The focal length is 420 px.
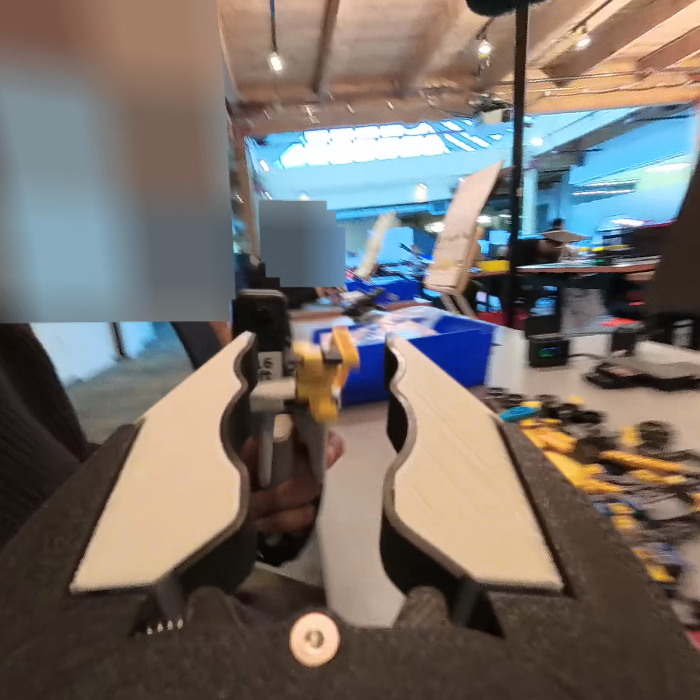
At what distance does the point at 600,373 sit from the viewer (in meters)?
0.71

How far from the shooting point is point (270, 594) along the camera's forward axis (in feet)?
1.01

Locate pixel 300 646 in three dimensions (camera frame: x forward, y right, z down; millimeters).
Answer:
(49, -6, 37)

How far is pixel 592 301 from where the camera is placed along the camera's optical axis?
3607 millimetres

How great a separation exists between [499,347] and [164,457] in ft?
3.32

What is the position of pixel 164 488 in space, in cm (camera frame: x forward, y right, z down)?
(7.4, -3.5, 2.6)

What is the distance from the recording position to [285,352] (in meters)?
0.34

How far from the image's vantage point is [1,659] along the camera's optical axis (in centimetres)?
4.8

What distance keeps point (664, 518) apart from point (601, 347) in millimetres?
674

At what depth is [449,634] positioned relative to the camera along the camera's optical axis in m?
0.05

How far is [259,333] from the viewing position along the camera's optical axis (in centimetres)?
33.4

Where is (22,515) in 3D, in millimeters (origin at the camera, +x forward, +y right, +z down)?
(214, -182, 94)

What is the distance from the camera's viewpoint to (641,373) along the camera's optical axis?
67.7cm

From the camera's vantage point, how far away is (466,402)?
102mm

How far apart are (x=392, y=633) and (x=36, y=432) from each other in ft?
0.94
